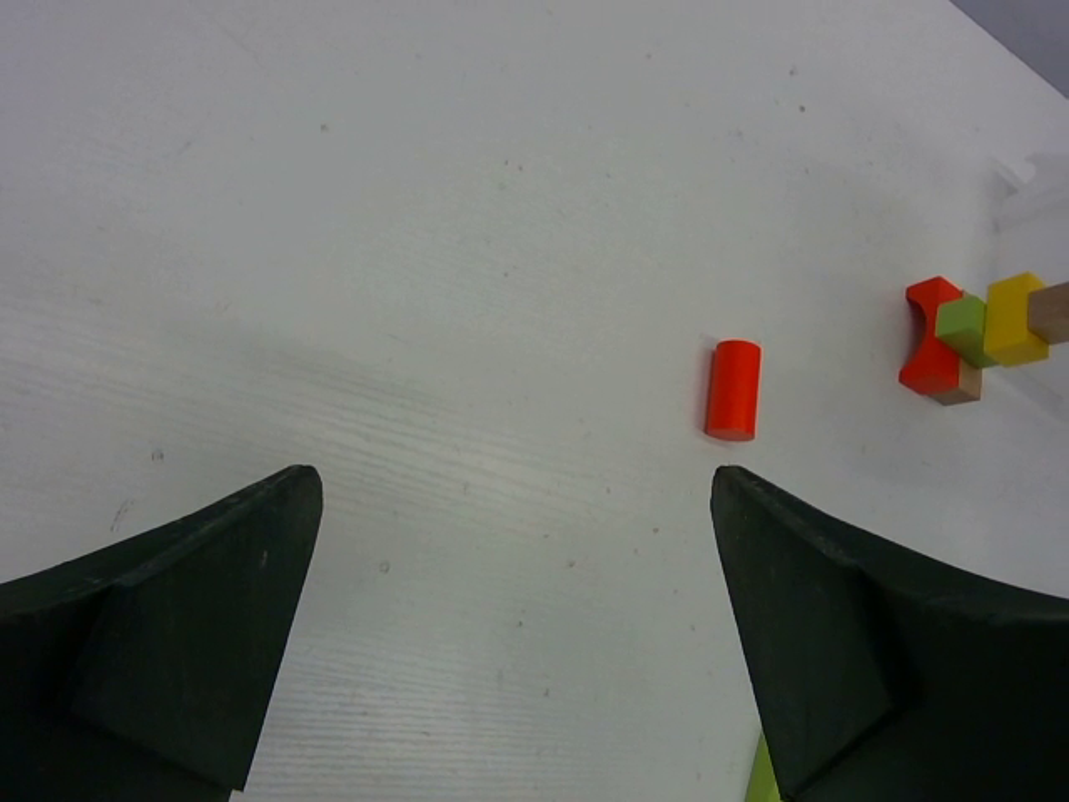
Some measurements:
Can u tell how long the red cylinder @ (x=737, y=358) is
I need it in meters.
0.054 meters
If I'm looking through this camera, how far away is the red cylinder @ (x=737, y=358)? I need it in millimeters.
344 millimeters
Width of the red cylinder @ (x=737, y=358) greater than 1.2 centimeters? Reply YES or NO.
YES
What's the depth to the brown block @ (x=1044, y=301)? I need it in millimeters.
386 millimeters
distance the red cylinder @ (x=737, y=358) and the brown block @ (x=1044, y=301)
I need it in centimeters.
20.6 centimeters
